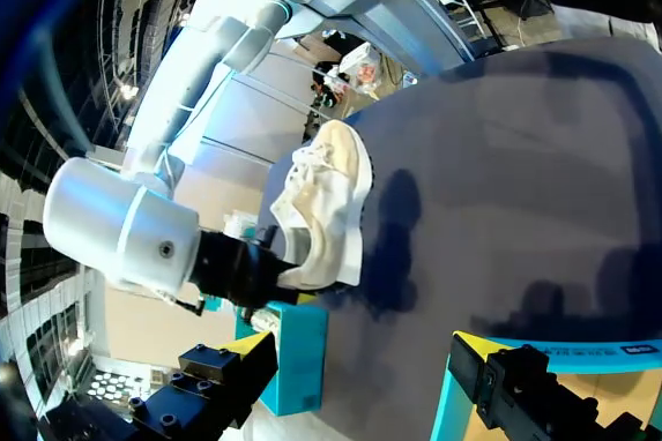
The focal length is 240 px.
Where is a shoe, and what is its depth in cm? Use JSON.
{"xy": [315, 211], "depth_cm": 32.5}
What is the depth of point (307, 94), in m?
2.564
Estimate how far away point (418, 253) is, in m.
0.479
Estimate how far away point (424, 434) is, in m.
0.363
